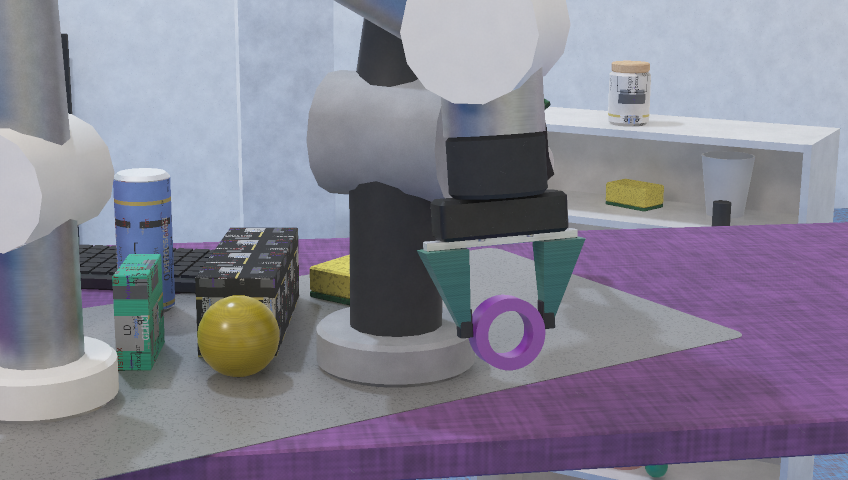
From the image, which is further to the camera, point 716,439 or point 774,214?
point 774,214

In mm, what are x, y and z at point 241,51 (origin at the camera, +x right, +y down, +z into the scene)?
(-463, -478, 3328)

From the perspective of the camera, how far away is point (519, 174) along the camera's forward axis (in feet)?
2.794

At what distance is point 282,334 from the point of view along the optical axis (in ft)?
3.829

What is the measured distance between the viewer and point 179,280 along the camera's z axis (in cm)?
132.0

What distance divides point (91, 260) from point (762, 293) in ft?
2.290

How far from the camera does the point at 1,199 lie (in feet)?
3.075

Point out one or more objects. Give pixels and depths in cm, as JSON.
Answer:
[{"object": "ball", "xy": [238, 336], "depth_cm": 104.0}, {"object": "can", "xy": [145, 221], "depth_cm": 122.2}]

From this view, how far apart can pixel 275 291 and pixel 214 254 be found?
3.98 inches

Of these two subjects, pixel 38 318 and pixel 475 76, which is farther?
pixel 38 318

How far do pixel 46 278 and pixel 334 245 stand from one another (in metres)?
0.585

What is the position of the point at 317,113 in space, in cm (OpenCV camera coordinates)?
(-8.5, -10.0, 104.2)

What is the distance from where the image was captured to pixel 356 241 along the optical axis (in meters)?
1.068

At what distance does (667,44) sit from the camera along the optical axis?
4.968 metres

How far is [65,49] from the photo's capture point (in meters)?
4.223

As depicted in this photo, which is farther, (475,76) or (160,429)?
(160,429)

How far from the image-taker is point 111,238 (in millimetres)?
4546

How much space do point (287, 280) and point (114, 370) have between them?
0.751ft
